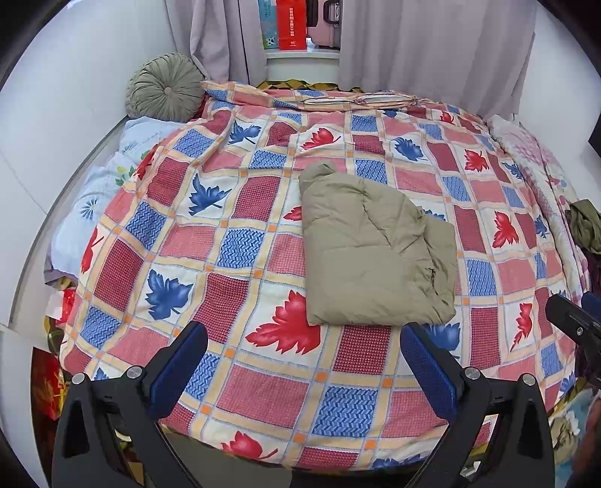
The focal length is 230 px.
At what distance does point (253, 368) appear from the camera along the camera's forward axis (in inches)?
15.02

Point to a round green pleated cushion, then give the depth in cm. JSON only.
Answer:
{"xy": [165, 88], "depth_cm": 63.1}

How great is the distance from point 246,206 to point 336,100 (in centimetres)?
57.0

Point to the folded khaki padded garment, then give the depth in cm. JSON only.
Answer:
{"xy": [371, 255], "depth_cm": 38.0}

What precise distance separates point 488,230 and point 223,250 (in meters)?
0.731

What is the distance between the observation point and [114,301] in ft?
1.306

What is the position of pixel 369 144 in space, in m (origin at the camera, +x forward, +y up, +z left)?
(0.625, 0.341, -0.204)

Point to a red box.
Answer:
(291, 24)

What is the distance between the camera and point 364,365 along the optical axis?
378mm

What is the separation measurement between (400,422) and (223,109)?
1.008 meters

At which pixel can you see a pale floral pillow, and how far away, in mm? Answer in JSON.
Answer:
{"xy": [109, 180], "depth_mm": 475}

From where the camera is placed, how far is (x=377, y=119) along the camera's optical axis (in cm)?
71.9

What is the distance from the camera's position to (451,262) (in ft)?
1.288

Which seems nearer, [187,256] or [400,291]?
[400,291]

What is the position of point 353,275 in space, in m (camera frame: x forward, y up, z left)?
(0.368, -0.030, -0.082)

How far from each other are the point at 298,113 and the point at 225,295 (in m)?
0.673

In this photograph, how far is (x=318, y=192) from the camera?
0.459 m

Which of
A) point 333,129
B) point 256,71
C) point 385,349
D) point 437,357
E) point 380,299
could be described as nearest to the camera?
point 437,357

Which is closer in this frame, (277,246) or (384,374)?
(384,374)

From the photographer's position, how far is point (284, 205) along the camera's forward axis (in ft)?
1.838

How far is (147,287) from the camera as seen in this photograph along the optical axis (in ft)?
1.476
